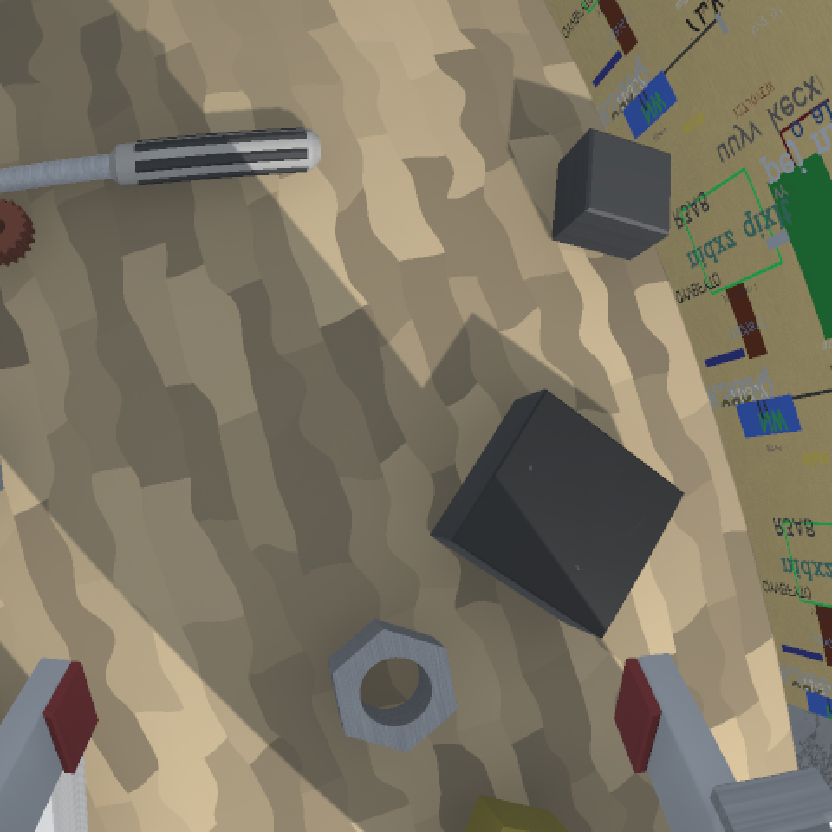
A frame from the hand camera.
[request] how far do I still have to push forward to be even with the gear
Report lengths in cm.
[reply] 14.6 cm along the approach axis.
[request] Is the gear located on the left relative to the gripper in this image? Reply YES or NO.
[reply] YES
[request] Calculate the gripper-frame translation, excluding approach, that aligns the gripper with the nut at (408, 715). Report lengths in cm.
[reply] That's 1.5 cm to the right and 9.1 cm down.
